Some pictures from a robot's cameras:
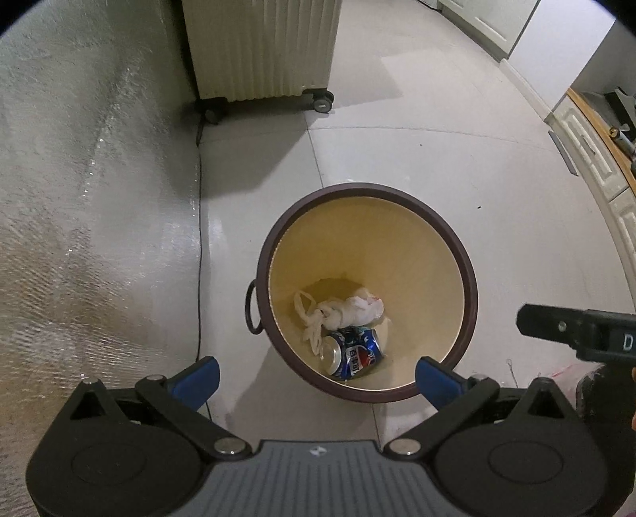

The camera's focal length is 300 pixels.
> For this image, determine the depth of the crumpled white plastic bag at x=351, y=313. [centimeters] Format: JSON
{"answer_cm": 50.2}
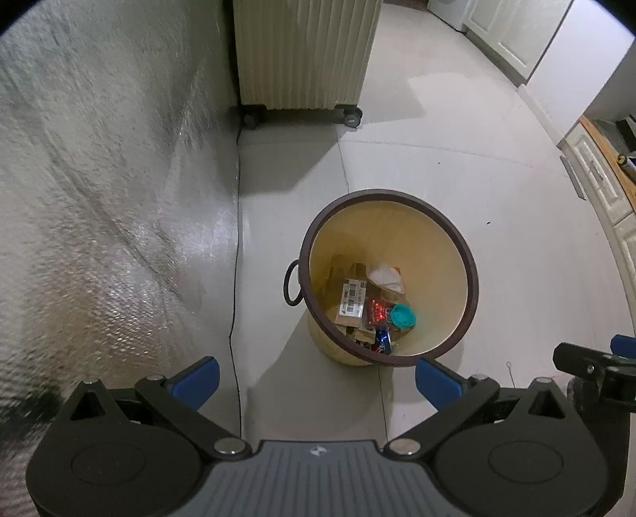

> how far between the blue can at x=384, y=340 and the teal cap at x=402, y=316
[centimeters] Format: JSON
{"answer_cm": 5.6}
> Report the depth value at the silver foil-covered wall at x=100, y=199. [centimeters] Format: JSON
{"answer_cm": 13.2}
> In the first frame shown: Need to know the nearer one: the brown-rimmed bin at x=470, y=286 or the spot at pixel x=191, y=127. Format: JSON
{"answer": "brown-rimmed bin at x=470, y=286"}
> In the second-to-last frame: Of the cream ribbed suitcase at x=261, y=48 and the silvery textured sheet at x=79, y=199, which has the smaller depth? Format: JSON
{"answer": "silvery textured sheet"}
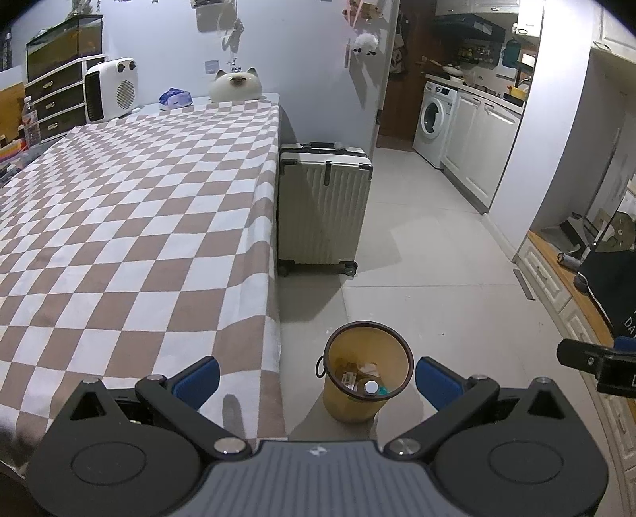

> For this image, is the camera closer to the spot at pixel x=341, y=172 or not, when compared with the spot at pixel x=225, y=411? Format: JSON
{"answer": false}
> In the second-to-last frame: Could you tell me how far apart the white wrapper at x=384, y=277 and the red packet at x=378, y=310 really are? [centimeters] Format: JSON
{"answer_cm": 6.2}
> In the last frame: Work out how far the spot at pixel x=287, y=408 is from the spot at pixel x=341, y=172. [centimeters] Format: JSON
{"answer_cm": 83.5}
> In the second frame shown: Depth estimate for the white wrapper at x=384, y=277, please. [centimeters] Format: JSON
{"answer_cm": 52.9}
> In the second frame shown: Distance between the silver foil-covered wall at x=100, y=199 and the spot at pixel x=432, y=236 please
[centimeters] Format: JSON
{"answer_cm": 42.3}
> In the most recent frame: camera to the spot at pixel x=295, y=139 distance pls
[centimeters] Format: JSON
{"answer_cm": 111.3}
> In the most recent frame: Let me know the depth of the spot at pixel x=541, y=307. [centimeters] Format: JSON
{"answer_cm": 133.3}
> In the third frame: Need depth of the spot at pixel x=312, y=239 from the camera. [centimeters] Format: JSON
{"answer_cm": 121.9}
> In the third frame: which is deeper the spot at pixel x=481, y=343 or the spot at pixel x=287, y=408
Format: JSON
{"answer": "spot at pixel x=481, y=343"}
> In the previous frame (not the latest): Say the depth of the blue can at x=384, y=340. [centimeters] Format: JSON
{"answer_cm": 53.1}
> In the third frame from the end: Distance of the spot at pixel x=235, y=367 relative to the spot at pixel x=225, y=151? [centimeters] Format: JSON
{"answer_cm": 50.5}
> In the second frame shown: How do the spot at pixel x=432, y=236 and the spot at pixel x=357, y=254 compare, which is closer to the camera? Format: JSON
{"answer": "spot at pixel x=432, y=236"}
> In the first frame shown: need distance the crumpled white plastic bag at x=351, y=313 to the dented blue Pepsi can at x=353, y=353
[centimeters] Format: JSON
{"answer_cm": 7.0}
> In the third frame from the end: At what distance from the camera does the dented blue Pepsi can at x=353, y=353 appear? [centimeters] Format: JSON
{"answer_cm": 48.1}
